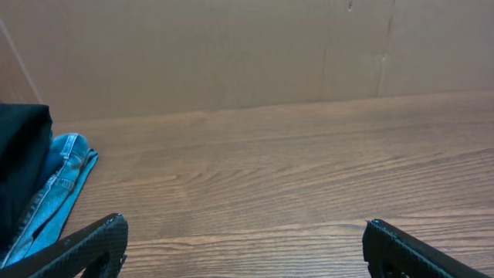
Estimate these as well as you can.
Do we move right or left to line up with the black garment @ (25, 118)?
Left
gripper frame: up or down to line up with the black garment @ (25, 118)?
Down
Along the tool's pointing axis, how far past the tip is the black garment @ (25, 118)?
21.0 cm
